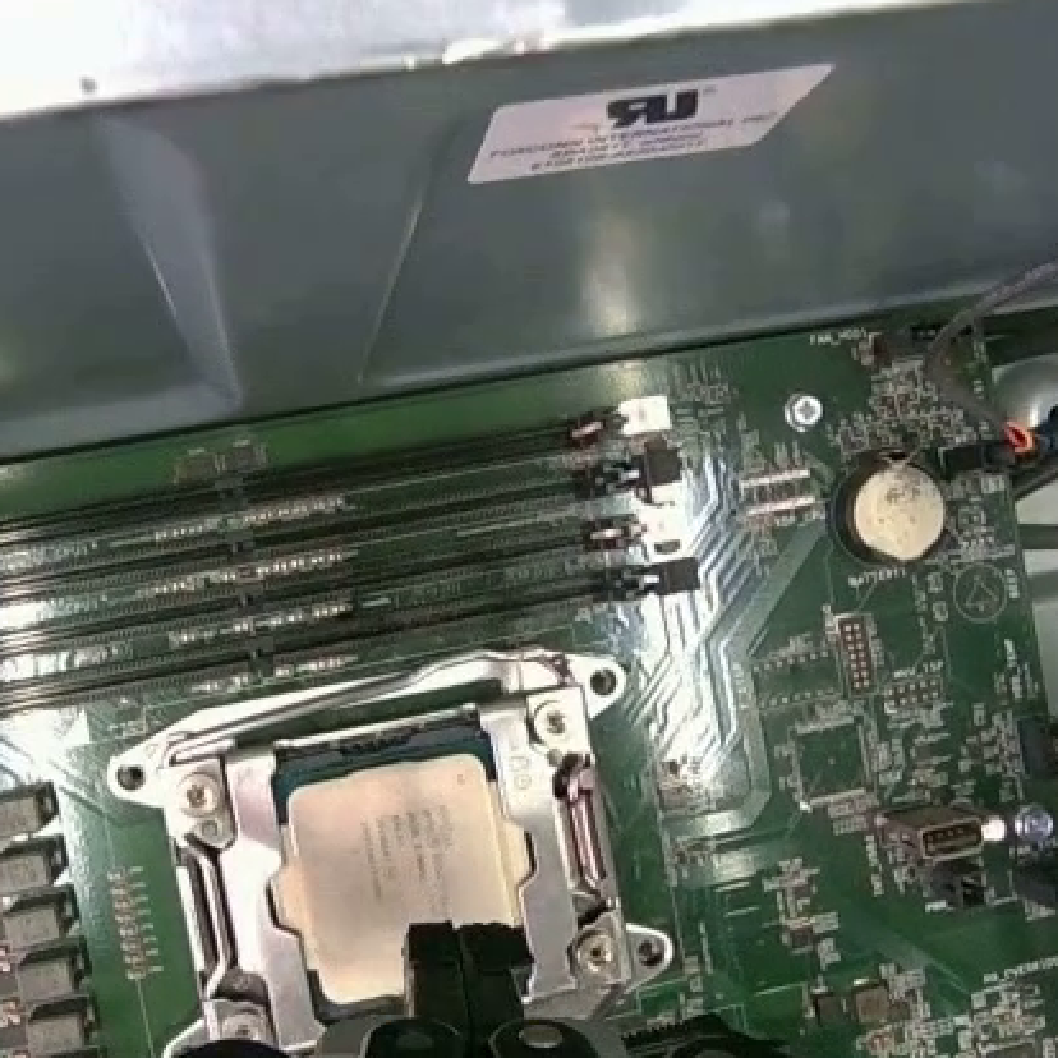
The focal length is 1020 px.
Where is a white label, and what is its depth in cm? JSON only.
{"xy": [727, 111], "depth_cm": 9.1}
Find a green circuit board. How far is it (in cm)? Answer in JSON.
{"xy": [819, 686], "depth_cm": 20.9}
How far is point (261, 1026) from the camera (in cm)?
19.0
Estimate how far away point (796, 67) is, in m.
0.083
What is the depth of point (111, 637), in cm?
19.2
